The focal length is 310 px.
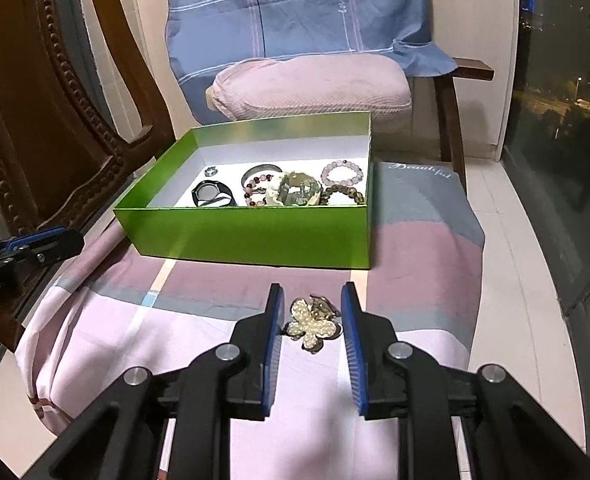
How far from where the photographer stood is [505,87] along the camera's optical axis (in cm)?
86.6

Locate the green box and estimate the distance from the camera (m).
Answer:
[249, 240], 0.281 m

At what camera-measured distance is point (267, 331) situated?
9.0 centimetres

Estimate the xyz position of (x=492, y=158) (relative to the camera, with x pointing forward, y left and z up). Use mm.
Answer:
(1089, -838, 334)

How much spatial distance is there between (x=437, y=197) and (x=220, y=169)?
12.54 inches

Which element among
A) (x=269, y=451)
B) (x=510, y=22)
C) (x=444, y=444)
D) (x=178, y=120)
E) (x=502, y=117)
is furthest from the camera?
(x=178, y=120)

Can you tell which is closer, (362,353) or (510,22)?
(362,353)

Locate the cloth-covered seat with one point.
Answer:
(218,340)

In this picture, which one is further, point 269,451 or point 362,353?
point 269,451

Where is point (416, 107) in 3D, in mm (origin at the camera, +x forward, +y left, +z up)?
(1027, -457, 495)

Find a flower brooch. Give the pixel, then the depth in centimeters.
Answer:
(312,328), 11.6 centimeters

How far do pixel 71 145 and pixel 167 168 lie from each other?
14.2cm

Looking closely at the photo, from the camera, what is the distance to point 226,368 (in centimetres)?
7.2

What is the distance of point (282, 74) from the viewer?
1.833 ft

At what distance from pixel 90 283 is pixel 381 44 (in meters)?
1.026

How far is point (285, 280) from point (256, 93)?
35.8 centimetres

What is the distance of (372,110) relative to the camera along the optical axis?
0.419 metres

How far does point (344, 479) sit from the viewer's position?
153mm

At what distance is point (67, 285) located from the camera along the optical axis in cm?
27.5

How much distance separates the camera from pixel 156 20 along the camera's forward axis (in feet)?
3.278
